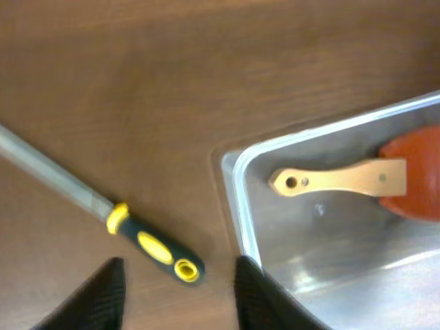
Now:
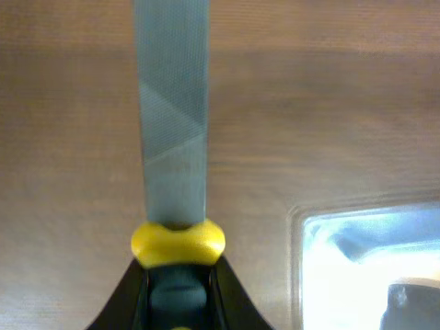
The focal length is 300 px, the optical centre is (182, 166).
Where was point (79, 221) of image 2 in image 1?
[30, 195]
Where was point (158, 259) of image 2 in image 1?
moved
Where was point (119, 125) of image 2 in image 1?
[51, 104]
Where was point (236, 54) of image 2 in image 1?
[143, 28]
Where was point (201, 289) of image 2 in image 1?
moved
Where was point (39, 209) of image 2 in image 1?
out of view
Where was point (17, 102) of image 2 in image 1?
out of view
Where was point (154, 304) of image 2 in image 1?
on the gripper
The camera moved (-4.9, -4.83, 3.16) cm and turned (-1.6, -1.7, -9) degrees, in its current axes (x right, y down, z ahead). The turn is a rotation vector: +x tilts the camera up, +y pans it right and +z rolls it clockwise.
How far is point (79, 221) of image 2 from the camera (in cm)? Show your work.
In image 1: (30, 195)
Lens distortion: small
Corrected for the turn = (30, 195) rotated by (1.6, 1.7, 9) degrees = (39, 163)
Disparity in y = 163 - 221 = -58 px
Pixels from centre = 163 - 166 = -3 px
Depth = (focal length · move down - pixels from centre · move ahead) / disparity = (300 · (-4.83) - (-3) · 3.16) / (-58) = (-1449 - (-9.48)) / (-58) = -1439.52 / (-58) = 24.8 cm
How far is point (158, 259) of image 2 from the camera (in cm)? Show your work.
In image 1: it moved, so can't triangulate
Depth ≈ 8.2 cm
